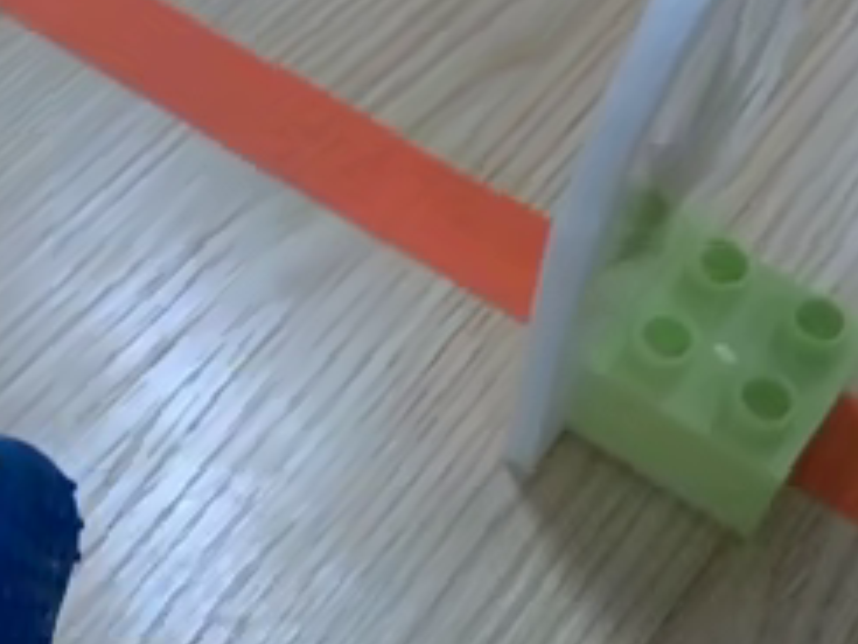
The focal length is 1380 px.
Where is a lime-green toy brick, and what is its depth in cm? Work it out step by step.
Pixel: (716, 369)
Edge pixels: (640, 469), (764, 267)
Span in the image = sqrt((764 - 640)^2 + (469 - 267)^2) = 237 px
Actual span ≈ 3.4 cm
Distance = focal length * actual span / span in the image = 1380 * 3.4 / 237 = 19.8 cm
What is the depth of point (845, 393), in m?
0.214
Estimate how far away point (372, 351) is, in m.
0.215
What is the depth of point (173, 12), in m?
0.251
